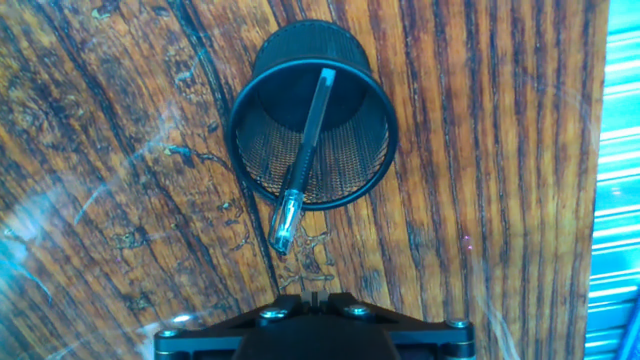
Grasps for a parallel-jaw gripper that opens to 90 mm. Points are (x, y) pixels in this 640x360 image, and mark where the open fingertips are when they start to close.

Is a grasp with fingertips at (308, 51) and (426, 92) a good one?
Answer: No

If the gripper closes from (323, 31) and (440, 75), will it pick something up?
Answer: No

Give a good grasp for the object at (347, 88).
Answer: [[276, 147], [386, 180]]

